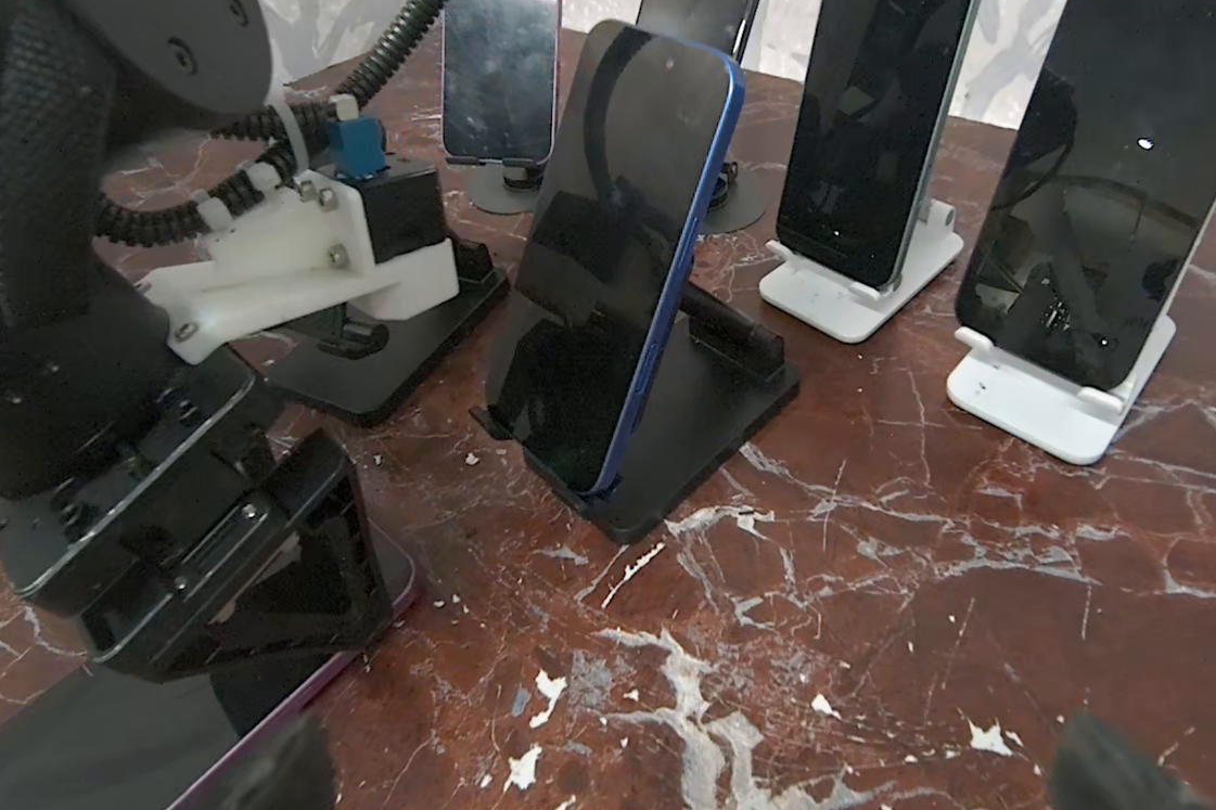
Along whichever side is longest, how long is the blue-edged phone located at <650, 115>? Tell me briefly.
14.6 cm.

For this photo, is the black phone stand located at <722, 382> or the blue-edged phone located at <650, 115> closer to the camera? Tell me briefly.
The blue-edged phone, I think.

